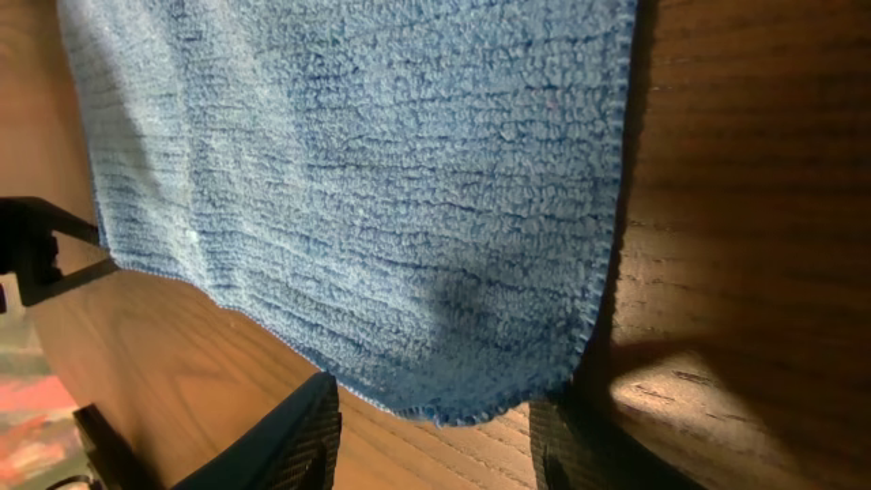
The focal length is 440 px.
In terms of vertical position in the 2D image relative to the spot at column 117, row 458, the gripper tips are further up.
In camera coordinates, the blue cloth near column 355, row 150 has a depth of 109 millimeters.
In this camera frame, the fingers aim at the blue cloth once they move up.
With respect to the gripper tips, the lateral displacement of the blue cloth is 19 millimeters left.
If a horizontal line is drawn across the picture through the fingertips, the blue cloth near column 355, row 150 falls above it.
